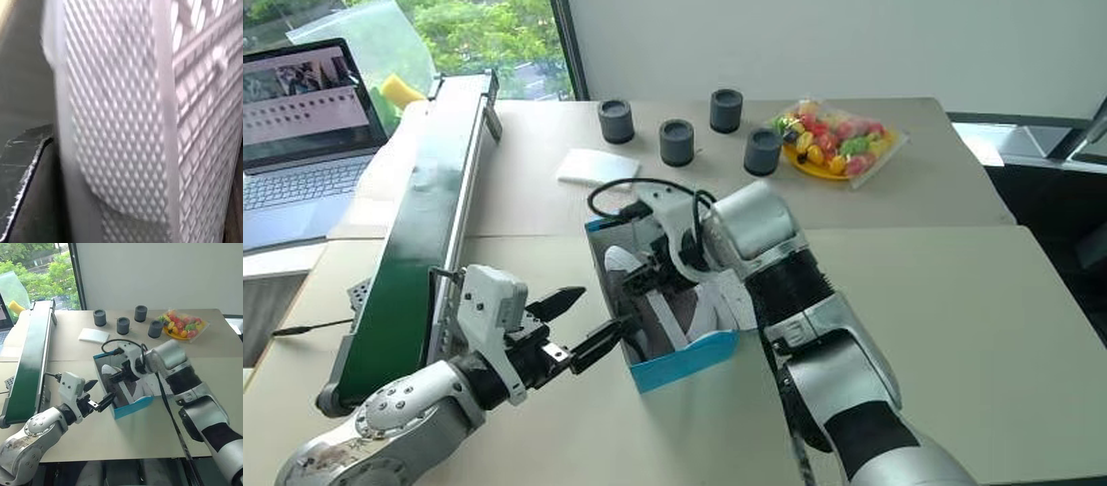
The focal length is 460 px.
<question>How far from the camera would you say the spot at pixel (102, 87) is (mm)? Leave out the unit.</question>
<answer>77</answer>
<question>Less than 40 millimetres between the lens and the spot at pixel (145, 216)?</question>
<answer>No.</answer>
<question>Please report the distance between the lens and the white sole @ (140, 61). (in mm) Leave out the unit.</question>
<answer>76</answer>
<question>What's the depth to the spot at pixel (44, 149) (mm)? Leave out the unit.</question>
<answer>82</answer>
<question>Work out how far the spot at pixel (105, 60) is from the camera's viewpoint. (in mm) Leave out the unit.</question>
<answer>77</answer>
